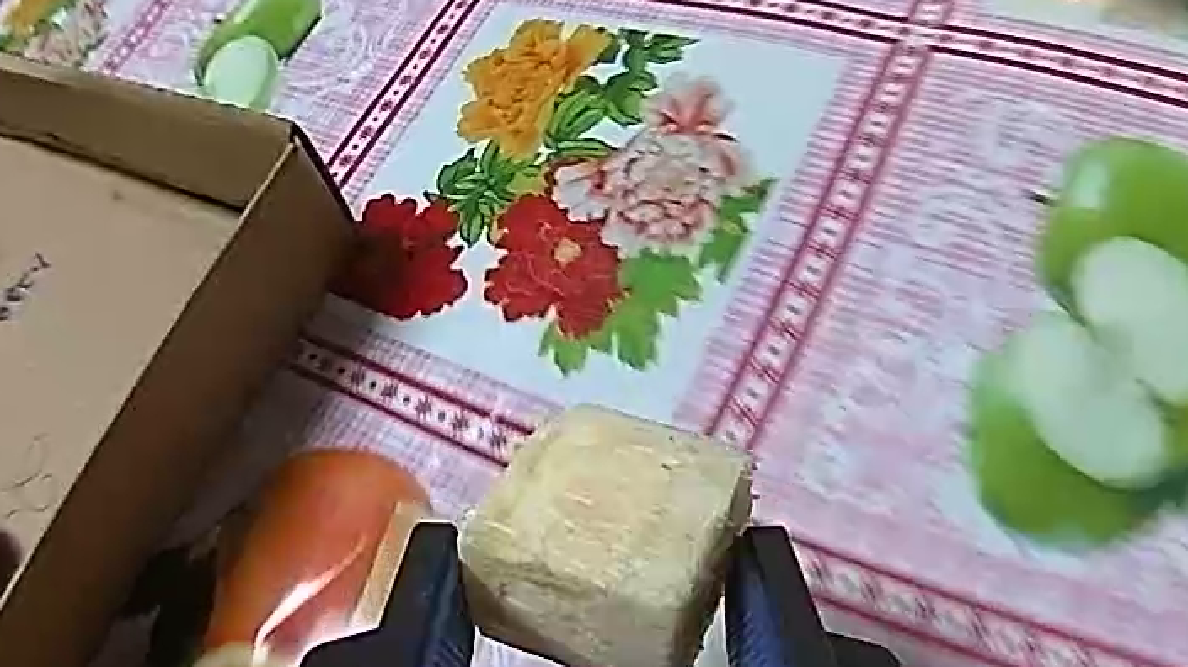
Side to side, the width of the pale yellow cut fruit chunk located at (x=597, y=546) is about 28 mm.
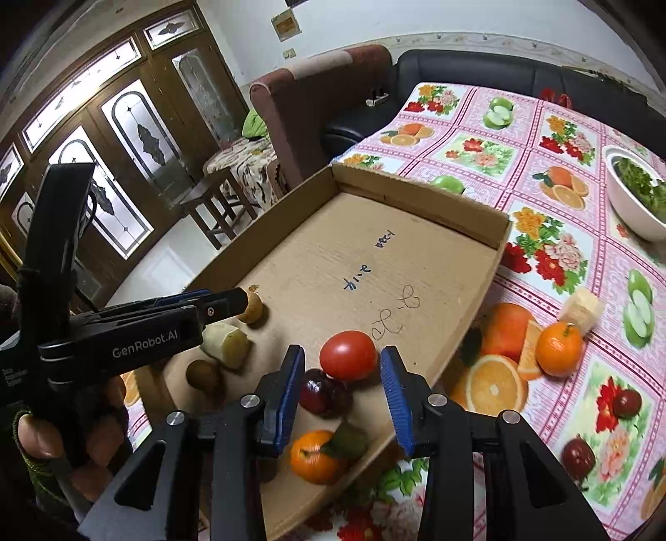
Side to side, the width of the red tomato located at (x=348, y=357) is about 34 mm.
